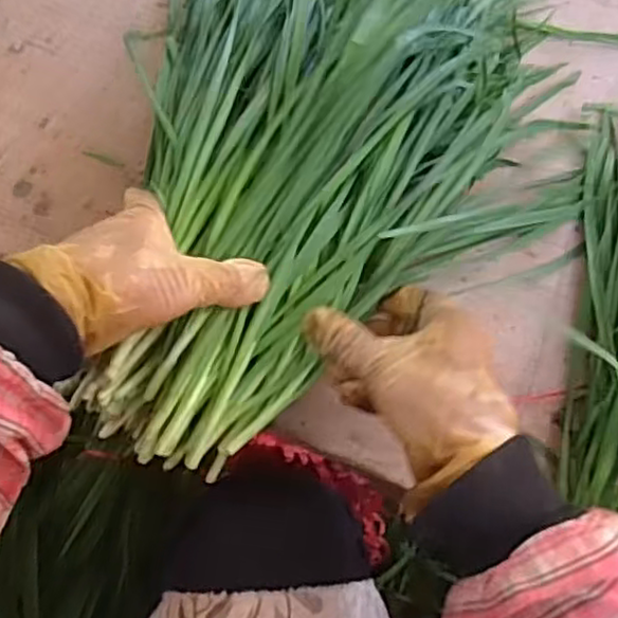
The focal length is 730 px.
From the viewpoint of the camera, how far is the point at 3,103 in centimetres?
54.3

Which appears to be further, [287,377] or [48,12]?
[48,12]

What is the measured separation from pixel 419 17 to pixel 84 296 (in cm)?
27.4

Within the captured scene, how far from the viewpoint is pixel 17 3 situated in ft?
1.945

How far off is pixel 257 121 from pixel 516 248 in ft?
0.674

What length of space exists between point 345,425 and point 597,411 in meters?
0.150

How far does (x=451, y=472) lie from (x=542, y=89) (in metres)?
0.382

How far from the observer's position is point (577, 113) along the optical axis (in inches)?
22.16

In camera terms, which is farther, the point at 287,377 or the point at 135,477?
the point at 135,477

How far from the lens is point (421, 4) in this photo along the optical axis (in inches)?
17.60

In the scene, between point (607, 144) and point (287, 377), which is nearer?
point (287, 377)

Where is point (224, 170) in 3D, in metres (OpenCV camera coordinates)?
(-0.047, -0.078, 0.405)

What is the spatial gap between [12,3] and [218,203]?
0.340 m

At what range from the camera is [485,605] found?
0.287m

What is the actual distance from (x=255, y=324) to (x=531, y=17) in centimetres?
39.7

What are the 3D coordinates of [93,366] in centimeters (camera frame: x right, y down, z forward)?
(-10.7, 2.8, 36.1)

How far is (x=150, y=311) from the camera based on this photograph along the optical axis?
0.332 m

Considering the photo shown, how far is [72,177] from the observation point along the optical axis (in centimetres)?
52.2

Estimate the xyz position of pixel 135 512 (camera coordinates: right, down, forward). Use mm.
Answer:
(-138, 161, 586)

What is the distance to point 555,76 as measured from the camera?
57.9 cm

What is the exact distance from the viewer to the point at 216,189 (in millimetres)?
400
